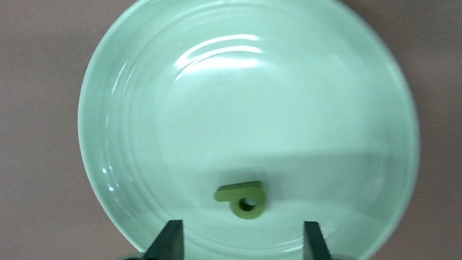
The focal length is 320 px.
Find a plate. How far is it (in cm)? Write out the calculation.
Pixel: (243, 92)
Opposite edges: (100, 203), (394, 60)
Apparent size = √((394 - 100)² + (203 - 60)²) = 327 px
Physical size ≈ 19.7 cm
Depth = focal length · physical size / apparent size = 320 · 19.7 / 327 = 19.3 cm
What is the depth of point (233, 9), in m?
0.17
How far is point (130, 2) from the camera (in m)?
0.19
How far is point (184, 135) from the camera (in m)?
0.21
